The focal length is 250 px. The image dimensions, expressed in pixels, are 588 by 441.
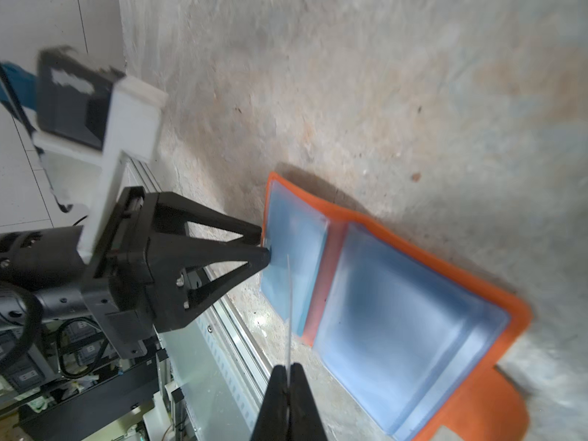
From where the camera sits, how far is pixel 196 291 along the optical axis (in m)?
0.172

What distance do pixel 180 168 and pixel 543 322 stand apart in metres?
0.347

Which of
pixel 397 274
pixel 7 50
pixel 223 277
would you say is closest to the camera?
pixel 397 274

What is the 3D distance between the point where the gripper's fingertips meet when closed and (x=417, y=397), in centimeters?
7.1

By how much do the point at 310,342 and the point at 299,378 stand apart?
0.325 ft

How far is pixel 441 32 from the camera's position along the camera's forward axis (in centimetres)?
9.7

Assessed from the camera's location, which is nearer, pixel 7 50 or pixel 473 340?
pixel 473 340

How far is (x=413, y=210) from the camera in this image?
0.373 ft

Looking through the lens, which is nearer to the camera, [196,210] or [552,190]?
[552,190]

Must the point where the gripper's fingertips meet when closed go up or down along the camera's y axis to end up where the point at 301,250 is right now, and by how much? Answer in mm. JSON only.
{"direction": "up", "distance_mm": 38}

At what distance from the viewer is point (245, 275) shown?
176 mm

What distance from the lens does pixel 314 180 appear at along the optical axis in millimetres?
154

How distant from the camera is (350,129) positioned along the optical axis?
130mm

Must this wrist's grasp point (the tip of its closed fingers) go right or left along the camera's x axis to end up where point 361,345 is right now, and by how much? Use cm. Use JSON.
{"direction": "right", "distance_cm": 4.2}

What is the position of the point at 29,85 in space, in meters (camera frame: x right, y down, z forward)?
(-0.117, -0.056, 0.108)

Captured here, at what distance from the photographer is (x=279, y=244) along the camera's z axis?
17.4cm

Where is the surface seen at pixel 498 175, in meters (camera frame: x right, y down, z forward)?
(0.071, -0.014, 0.091)

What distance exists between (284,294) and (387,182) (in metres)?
0.104

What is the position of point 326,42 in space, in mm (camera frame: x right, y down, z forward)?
(16, -84, 132)

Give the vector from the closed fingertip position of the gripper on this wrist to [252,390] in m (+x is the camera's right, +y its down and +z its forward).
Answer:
(-0.043, 0.130, 0.185)

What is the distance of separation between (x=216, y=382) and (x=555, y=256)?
41.8 centimetres

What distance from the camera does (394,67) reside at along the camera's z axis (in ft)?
0.362

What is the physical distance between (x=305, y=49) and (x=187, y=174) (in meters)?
0.220

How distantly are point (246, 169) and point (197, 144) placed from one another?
99mm

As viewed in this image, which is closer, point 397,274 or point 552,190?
point 552,190

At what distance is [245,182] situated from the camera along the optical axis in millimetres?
212

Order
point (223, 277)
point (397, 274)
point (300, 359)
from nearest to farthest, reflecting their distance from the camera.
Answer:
point (397, 274)
point (223, 277)
point (300, 359)
